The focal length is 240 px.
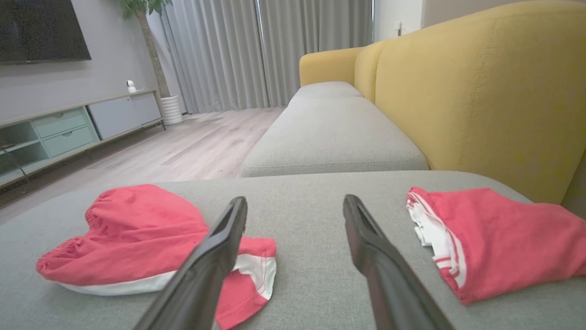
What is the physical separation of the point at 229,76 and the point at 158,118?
1.35 m

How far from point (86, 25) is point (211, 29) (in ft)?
5.13

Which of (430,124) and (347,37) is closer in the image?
(430,124)

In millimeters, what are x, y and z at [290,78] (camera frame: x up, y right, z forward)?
(1287, -45, 3679)

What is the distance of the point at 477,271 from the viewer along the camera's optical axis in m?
0.22

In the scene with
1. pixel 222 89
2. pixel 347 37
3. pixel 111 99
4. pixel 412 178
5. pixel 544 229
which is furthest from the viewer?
pixel 222 89

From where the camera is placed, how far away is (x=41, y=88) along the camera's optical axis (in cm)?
197.3

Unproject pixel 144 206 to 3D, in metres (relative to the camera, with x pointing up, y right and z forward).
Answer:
(-0.063, -0.226, 0.355)

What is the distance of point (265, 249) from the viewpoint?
0.26 m

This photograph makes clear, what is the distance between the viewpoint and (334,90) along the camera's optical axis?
197.6 cm

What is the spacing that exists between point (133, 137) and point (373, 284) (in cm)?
338.9

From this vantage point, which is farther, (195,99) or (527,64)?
(195,99)

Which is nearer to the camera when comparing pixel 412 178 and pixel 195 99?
pixel 412 178

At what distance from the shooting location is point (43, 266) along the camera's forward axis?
0.869ft

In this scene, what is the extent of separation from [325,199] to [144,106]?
2938mm

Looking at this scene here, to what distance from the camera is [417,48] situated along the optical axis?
835 mm

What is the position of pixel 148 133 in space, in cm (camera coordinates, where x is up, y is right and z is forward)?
(37.9, -176.2, 292.0)

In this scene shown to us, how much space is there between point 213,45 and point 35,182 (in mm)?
2785

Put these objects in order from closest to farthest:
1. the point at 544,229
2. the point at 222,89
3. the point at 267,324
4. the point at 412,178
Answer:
1. the point at 267,324
2. the point at 544,229
3. the point at 412,178
4. the point at 222,89

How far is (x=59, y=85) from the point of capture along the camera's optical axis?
2124 mm

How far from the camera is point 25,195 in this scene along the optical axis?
61.80 inches

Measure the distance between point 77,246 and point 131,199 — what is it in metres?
0.09

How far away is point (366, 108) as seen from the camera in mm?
1161
